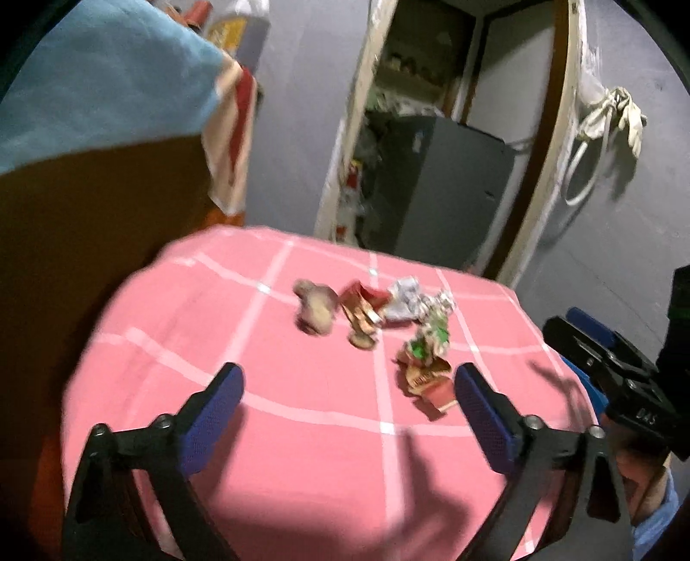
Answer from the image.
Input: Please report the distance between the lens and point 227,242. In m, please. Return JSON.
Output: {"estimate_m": 0.255}
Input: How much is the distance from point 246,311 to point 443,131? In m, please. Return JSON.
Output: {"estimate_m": 1.061}
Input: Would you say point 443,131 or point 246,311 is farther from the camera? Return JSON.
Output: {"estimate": "point 443,131"}
